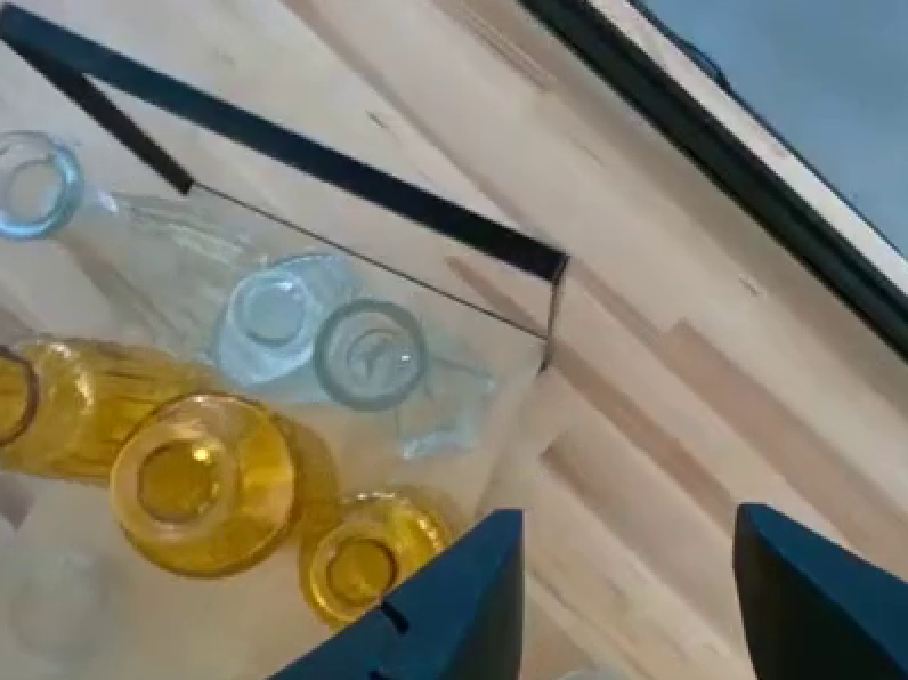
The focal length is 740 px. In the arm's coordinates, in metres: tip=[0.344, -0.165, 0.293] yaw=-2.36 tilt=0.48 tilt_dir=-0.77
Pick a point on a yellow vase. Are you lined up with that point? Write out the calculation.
Yellow vase: at (42, 400)
Going straight down, the gripper lands at: (588, 508)
Error right in the image ≈ -0.195 m
Error up in the image ≈ 0.040 m
Image right, in the arm's axes = (cos(yaw), sin(yaw)) = (cos(-2.36), sin(-2.36)) = (-0.710, -0.704)
Image up, in the arm's axes = (-sin(yaw), cos(yaw)) = (0.704, -0.710)
Move = error right * image right + error up * image up = -0.195 * (-0.710, -0.704) + 0.040 * (0.704, -0.710) = (0.167, 0.109) m
Goal = tip + move = (0.344, -0.165) + (0.167, 0.109) = (0.511, -0.056) m
Distance to move = sqrt(0.167^2 + 0.109^2) = 0.199 m
Lined up (within 0.02 m)? 0.199 >= 0.02, so no
